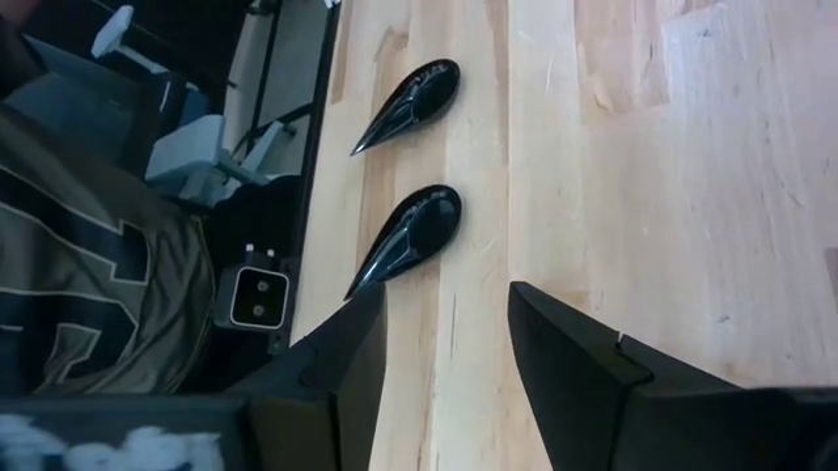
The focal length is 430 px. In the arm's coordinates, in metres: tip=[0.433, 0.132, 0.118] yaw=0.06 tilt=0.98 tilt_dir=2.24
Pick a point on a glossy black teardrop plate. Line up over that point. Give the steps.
Glossy black teardrop plate: pixel (417, 233)
Spot straight below the gripper: (612, 351)
Offset right in the picture ≈ -0.099 m
Offset up in the picture ≈ 0.078 m
Picture right, in the arm's axes = (cos(yaw), sin(yaw)) = (cos(0.06), sin(0.06)) = (0.998, 0.060)
Picture up, in the arm's axes = (-sin(yaw), cos(yaw)) = (-0.060, 0.998)
Move = offset right * picture right + offset up * picture up = -0.099 * (0.998, 0.060) + 0.078 * (-0.060, 0.998) = (-0.103, 0.072) m
Target = tip + move = (0.433, 0.132) + (-0.103, 0.072) = (0.330, 0.204) m
Distance to move = sqrt((-0.103)^2 + 0.072^2) = 0.126 m
Already lined up (within 0.02 m)? 0.126 >= 0.02, so no
